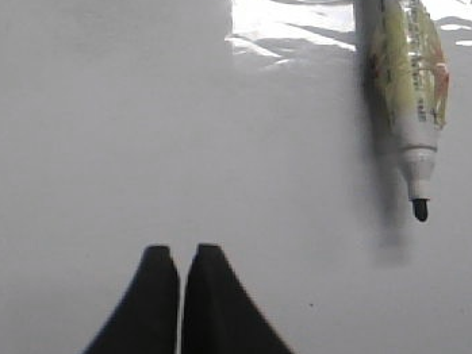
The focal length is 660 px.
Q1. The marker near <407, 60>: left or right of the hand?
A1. right

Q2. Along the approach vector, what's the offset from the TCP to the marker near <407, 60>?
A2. 14.4 cm

